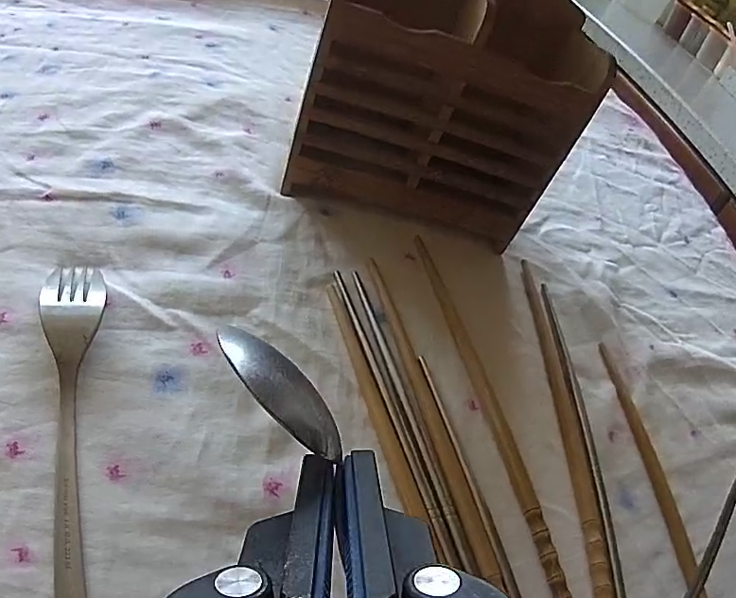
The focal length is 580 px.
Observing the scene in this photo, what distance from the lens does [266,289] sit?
26.9 cm

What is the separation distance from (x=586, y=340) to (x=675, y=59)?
774 mm

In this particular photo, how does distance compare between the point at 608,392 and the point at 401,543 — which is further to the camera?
the point at 608,392

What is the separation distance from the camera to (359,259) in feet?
0.999

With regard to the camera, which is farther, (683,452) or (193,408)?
(683,452)

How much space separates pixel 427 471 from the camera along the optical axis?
231 mm

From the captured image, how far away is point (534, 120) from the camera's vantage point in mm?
287

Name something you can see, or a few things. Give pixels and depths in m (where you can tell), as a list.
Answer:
- spoon (284, 389)
- wooden caddy (443, 96): 0.279 m

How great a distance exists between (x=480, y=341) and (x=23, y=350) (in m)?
0.215

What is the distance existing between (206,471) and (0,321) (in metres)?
0.109

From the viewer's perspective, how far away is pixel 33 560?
0.156 m

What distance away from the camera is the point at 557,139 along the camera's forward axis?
294 mm

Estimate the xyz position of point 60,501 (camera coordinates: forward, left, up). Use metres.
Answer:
(0.173, 0.105, -0.069)

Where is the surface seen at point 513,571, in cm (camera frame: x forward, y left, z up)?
(21.2, -6.0, -10.9)

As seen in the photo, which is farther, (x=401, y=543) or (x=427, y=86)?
(x=427, y=86)

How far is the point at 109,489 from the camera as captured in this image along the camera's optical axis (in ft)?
0.600

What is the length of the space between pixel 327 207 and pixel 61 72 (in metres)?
0.213

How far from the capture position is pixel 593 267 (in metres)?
0.375
